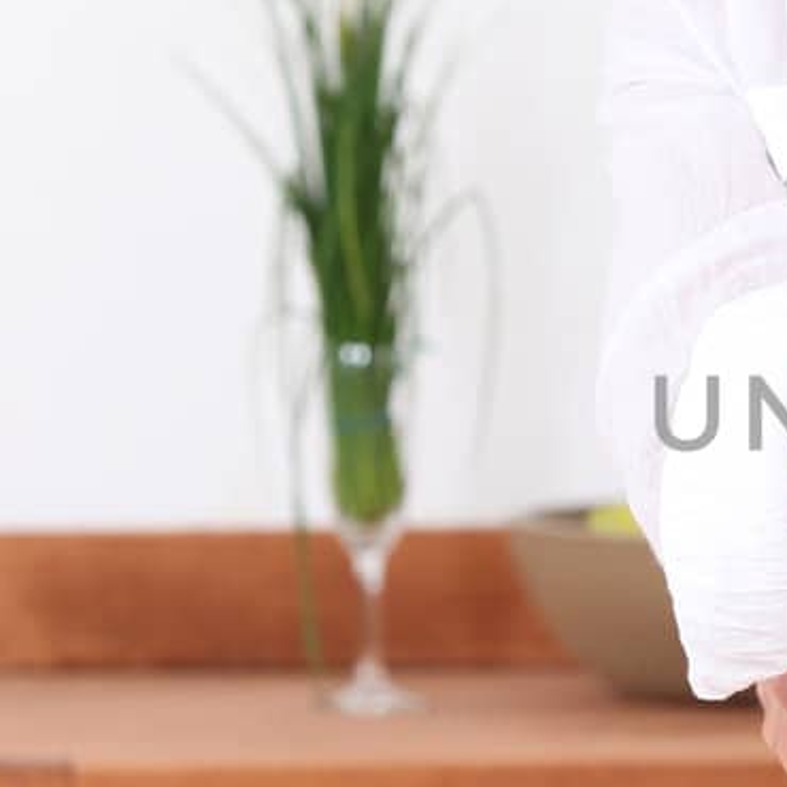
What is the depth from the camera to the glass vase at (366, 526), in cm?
397.6
